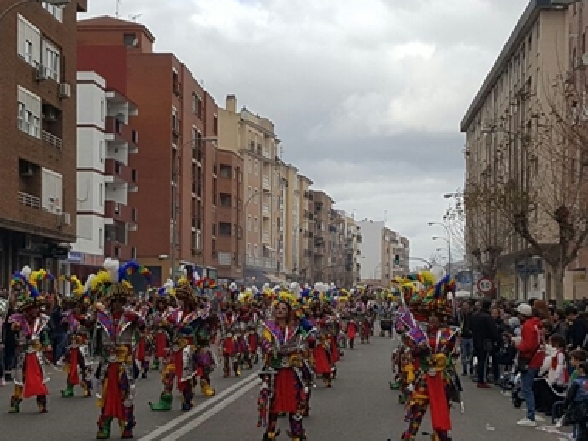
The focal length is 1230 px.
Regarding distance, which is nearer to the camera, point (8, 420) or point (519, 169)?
point (8, 420)

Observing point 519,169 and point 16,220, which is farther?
point 519,169

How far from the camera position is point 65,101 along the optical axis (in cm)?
5139

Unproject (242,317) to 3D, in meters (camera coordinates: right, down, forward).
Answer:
(-1.09, 2.04, 25.79)

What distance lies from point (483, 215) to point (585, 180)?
25.4 metres

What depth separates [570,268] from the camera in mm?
61732

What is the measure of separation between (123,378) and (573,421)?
531cm

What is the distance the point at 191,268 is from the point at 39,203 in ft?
94.0

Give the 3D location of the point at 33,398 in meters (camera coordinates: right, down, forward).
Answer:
(-4.34, 2.96, 20.49)

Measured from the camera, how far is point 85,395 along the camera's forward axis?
20941 millimetres

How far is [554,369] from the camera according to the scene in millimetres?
17518

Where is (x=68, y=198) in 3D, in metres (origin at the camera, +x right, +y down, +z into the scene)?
(-9.59, -0.92, 52.49)

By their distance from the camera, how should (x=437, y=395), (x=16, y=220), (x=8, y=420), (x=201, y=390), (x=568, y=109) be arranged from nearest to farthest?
(x=437, y=395) → (x=8, y=420) → (x=201, y=390) → (x=568, y=109) → (x=16, y=220)

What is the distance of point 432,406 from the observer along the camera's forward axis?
13.3 metres

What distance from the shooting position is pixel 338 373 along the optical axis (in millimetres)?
27713

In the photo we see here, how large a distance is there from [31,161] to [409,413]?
3533 cm

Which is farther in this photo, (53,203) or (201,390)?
(53,203)

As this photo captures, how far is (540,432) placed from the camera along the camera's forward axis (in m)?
16.0

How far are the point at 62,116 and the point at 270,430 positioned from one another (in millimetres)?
39251

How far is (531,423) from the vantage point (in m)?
17.0

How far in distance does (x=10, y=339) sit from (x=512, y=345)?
1026 centimetres

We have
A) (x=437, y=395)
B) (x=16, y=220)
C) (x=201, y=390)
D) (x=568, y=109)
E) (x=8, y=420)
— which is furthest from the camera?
(x=16, y=220)

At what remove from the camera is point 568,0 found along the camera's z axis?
89.2 ft
